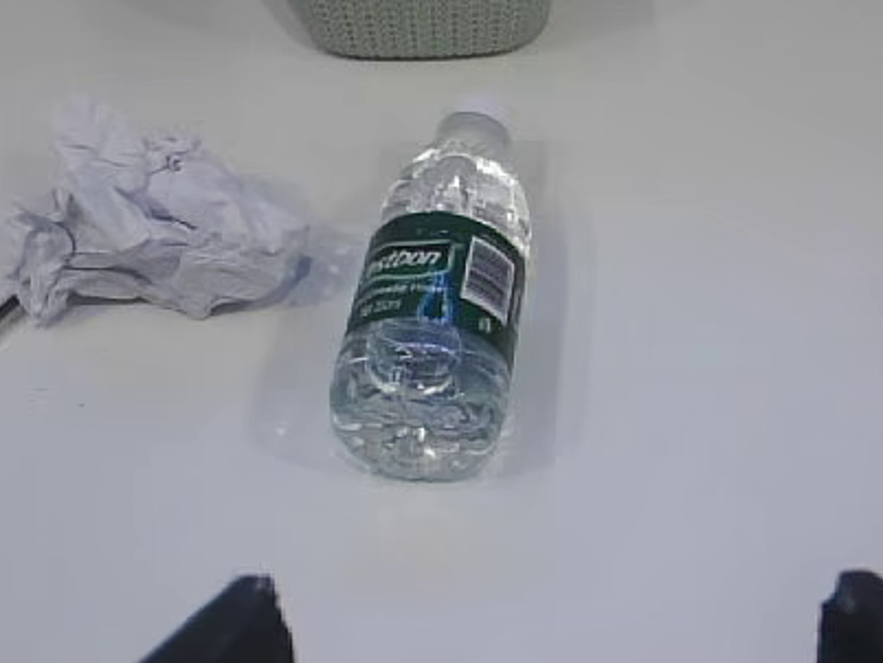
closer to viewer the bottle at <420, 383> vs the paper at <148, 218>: the bottle
